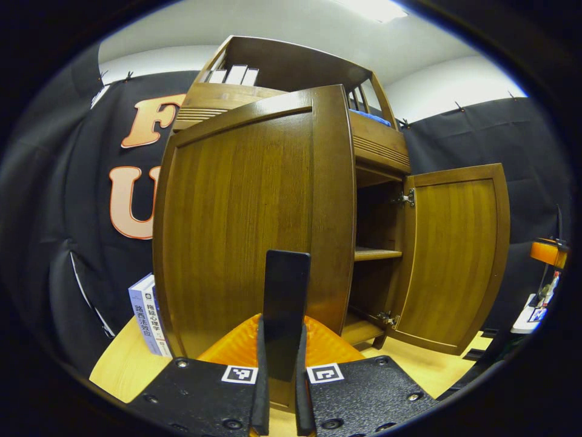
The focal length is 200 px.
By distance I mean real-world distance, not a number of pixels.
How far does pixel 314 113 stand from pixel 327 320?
0.183 meters

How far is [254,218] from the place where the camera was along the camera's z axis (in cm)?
16.1

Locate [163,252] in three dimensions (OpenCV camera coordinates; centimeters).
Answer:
(-17.3, 5.2, 22.1)

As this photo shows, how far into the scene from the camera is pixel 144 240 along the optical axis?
62.3 cm

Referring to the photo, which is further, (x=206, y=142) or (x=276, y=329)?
(x=206, y=142)

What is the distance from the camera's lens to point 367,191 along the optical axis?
59.4 cm

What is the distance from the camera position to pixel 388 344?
50.4 cm

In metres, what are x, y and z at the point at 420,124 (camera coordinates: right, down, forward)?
(1.073, -0.868, 1.148)

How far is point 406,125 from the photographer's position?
1148 mm

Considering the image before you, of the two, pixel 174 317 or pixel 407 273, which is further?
pixel 407 273

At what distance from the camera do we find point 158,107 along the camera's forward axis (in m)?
0.587

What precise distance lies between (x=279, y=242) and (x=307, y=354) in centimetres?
9.6

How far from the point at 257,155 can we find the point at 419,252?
1.456ft

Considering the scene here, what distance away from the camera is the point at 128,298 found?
588mm

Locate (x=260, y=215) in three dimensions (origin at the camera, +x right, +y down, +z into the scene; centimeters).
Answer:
(-2.5, -0.3, 15.9)

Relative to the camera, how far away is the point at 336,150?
131 millimetres

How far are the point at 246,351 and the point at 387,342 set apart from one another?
747mm

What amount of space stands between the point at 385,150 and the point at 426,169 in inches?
40.71

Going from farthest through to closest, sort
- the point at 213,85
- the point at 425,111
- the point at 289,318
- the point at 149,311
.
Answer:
1. the point at 425,111
2. the point at 149,311
3. the point at 213,85
4. the point at 289,318

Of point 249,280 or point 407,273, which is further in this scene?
point 407,273

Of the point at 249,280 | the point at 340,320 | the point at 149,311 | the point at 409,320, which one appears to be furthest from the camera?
the point at 409,320

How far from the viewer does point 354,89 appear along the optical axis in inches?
26.97

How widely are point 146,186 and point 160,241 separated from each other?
577 mm
